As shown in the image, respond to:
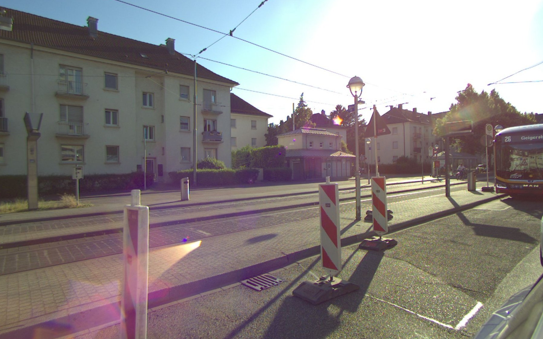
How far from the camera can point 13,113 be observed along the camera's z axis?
19824mm

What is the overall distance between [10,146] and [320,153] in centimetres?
2812

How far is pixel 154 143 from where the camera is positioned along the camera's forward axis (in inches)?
1057

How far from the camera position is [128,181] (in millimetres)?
24753

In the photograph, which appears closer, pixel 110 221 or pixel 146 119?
pixel 110 221

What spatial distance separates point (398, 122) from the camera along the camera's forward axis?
2472 inches

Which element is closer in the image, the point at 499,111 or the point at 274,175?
the point at 274,175

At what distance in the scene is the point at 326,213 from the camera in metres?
9.89

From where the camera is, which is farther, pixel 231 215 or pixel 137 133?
pixel 137 133

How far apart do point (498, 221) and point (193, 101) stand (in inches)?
836

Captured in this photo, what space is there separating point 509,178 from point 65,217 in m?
17.7

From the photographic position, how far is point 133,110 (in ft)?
82.4

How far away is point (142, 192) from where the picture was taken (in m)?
19.8

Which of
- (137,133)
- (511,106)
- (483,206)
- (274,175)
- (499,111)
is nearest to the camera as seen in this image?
(483,206)

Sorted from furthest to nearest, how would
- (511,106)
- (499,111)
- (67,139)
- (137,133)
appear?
(511,106)
(499,111)
(137,133)
(67,139)

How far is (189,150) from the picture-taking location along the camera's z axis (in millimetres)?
28706

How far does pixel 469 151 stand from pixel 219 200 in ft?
148

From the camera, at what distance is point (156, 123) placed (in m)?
27.0

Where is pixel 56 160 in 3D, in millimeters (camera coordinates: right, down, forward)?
(-15779, -664, 21462)

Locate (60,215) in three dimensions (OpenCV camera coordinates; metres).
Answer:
(-7.09, 1.48, 9.84)

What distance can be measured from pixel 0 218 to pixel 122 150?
52.9 feet

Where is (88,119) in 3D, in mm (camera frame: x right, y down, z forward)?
(-14304, -3708, 22818)

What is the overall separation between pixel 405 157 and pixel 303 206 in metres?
54.6
